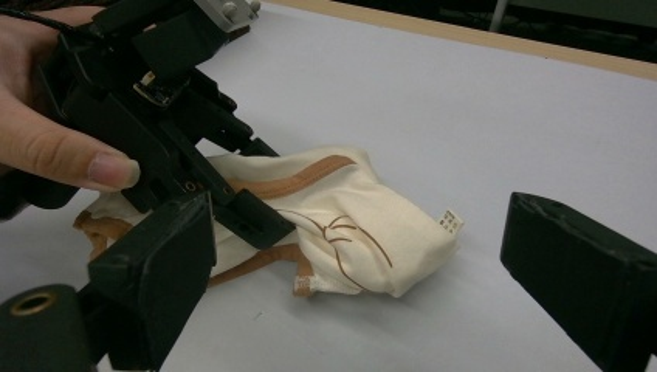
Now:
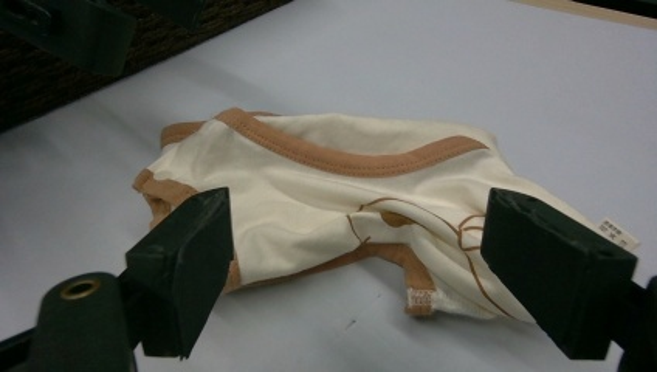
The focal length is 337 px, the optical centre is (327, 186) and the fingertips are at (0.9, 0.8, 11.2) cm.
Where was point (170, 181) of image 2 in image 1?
[106, 218]
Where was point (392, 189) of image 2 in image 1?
[284, 206]
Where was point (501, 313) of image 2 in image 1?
[359, 288]
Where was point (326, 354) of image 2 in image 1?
[237, 339]
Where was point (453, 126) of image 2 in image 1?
[329, 148]
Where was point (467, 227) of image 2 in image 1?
[335, 225]
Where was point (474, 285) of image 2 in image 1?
[337, 268]
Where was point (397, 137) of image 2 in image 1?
[283, 165]
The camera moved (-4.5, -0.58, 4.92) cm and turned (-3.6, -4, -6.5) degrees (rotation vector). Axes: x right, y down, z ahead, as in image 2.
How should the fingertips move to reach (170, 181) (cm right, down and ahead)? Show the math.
Same point in image 1: (106, 218)
Lens distortion: small, but the shift is too small to rely on once the turn is undone
Depth by eye ≈ 17.0 cm
Right of the camera = (x - centre x) × depth / focal length = (170 - 327) × 17.0 / 337 = -7.9 cm
Down from the camera = (y - centre y) × depth / focal length = (181 - 186) × 17.0 / 337 = -0.3 cm
Offset = (right, down, depth) - fingertips = (-7.9, -0.3, 17.0) - (0.9, 0.8, 11.2) = (-8.8, -1.1, 5.8) cm
Between the fingers? no
